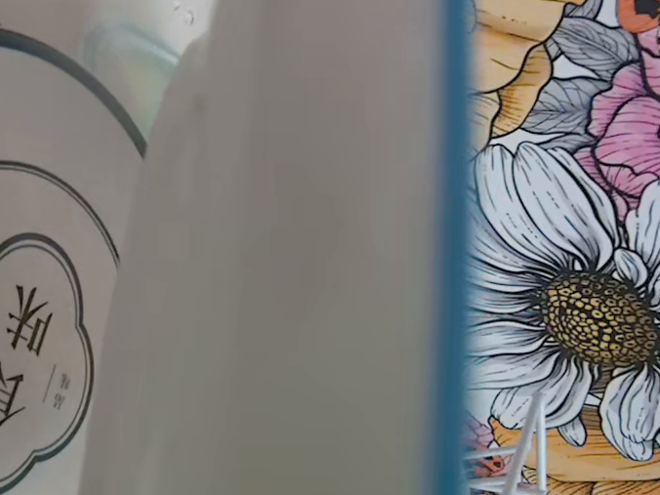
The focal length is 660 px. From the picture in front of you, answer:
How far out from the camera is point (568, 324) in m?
0.67

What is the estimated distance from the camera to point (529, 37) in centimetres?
52.2

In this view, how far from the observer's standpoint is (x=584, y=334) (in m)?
0.67

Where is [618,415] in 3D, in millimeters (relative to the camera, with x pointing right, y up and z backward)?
(250, -146, -719)

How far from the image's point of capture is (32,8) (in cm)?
20.3

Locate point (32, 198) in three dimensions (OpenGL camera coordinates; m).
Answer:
(-0.095, 0.015, -0.195)

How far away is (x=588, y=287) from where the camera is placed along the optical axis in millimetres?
639

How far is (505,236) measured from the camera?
2.061 feet

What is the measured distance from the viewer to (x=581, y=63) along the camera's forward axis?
52.7 cm

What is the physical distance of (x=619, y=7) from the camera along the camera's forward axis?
1.640 ft

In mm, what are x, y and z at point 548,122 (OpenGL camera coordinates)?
(148, 86, -558)

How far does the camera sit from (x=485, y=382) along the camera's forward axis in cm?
74.3
